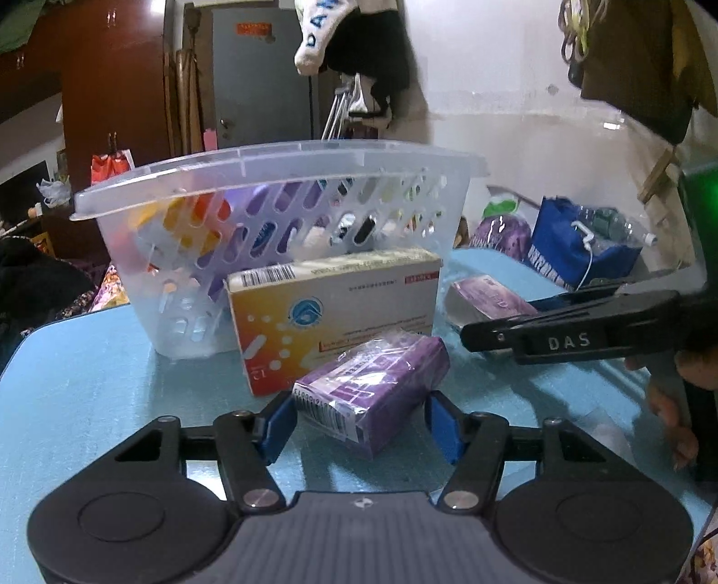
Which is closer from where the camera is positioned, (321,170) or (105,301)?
(321,170)

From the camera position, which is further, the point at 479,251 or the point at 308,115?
the point at 308,115

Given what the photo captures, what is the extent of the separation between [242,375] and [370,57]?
131.1 centimetres

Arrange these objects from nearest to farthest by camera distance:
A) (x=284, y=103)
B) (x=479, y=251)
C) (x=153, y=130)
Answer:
(x=479, y=251) → (x=153, y=130) → (x=284, y=103)

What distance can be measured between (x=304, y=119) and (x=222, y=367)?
272.9 cm

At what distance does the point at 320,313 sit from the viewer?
0.183 metres

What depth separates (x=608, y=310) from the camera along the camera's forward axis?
0.399 feet

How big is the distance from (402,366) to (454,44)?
124.3cm

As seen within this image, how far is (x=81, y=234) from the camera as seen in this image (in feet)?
5.877

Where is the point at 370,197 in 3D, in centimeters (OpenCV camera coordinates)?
(0.7, -5.8, 20.4)

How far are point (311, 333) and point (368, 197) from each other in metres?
0.089

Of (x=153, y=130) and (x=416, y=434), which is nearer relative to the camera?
(x=416, y=434)

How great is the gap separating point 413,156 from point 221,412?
189 mm

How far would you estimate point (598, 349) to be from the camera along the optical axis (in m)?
0.123

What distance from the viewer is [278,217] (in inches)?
7.54

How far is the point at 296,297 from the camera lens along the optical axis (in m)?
0.175

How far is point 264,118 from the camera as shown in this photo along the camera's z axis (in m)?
2.335

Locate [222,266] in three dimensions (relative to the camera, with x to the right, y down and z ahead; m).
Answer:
(-0.083, -0.017, 0.196)

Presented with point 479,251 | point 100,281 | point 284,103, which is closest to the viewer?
point 479,251

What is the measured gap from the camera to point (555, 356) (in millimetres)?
140

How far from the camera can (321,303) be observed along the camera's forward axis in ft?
0.595

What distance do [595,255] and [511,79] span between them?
0.594m

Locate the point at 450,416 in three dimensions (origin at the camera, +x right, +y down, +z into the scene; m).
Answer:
(0.030, 0.040, 0.101)
